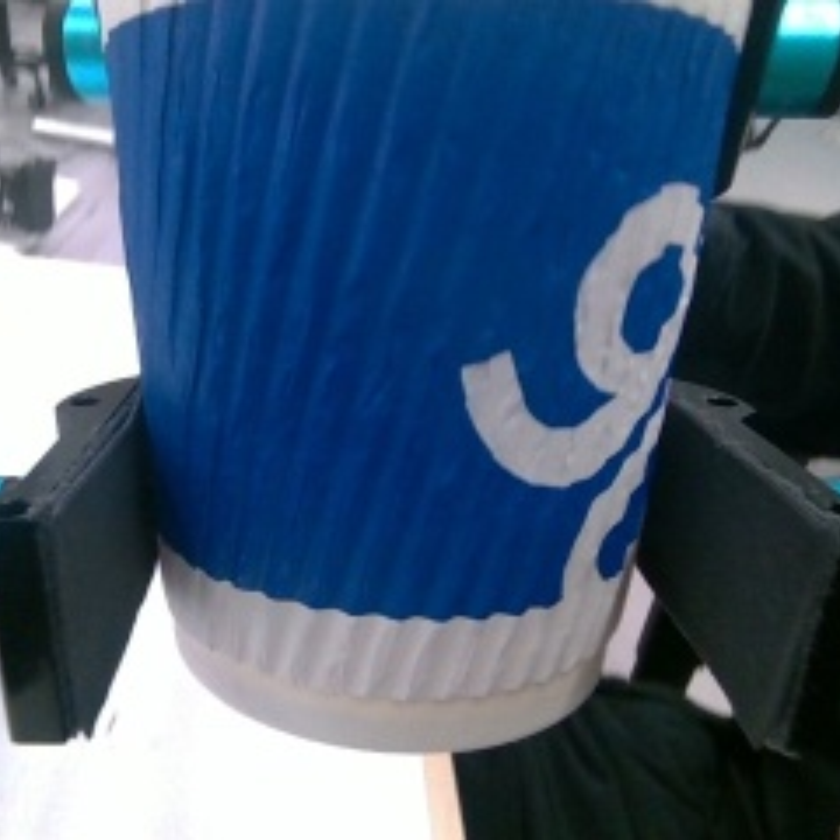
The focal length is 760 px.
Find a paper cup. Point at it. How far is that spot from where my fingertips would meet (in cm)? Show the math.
Where the fingertips would meet: pixel (390, 469), depth ~ 11.4 cm
Paper cup: pixel (421, 166), depth ~ 6.0 cm
Forward = object depth - fingertip depth = 6.0 - 11.4 = -5.4 cm
Right of the fingertips ~ -0.2 cm
Down from the fingertips ~ -2.8 cm
Total distance = sqrt(forward**2 + right**2 + down**2) = sqrt((-5.4)**2 + (-0.2)**2 + (-2.8)**2) = 6.1 cm
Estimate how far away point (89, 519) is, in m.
0.076
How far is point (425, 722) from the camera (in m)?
0.081
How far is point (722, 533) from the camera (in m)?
0.081
